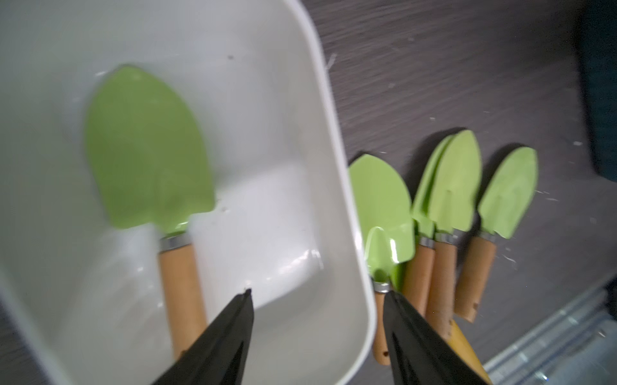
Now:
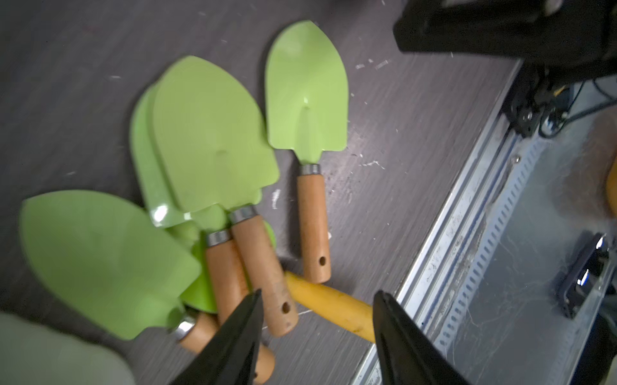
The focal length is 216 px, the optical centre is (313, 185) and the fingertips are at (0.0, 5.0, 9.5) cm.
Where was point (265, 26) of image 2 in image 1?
[509, 136]
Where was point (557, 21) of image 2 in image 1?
out of view
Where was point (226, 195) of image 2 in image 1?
[441, 220]
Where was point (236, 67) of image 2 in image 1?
[483, 149]
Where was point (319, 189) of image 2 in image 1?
[491, 254]
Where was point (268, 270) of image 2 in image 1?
[450, 287]
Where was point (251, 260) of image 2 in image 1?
[441, 271]
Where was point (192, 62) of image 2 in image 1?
[469, 134]
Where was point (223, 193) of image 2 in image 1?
[440, 218]
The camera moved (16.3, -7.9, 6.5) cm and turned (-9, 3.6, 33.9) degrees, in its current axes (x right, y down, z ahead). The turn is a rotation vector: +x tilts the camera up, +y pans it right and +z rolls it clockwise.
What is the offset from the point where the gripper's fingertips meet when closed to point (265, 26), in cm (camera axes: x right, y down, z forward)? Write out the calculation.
Match in image 1: (509, 136)
Lens distortion: small
With the camera's turn undone = (509, 136) rotated by (9, -3.6, -33.9) degrees = (431, 0)
Parallax in x = 431 - 265 = 166 px
Pixels from centre = 431 - 313 = 118 px
Depth = (focal length · move right - pixels from centre · move ahead) / parallax = (216 · 16.3 - 118 · 6.5) / 166 = (3520.8 - 767) / 166 = 2753.8 / 166 = 16.6 cm
Right of the camera ≈ -3.8 cm
Down from the camera ≈ -11.5 cm
Offset = (right, down, depth) - fingertips = (-3.8, -11.5, 16.6) - (0.0, 5.0, 9.5) = (-3.8, -16.5, 7.1) cm
Between the fingers? no
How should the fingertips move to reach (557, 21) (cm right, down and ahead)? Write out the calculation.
Match in image 1: out of view, so can't triangulate
Estimated depth ≈ 8.1 cm
Right of the camera ≈ 9.2 cm
Down from the camera ≈ -5.8 cm
Offset = (right, down, depth) - fingertips = (9.2, -5.8, 8.1) - (0.0, 5.0, 9.5) = (9.2, -10.8, -1.4) cm
Between the fingers? no
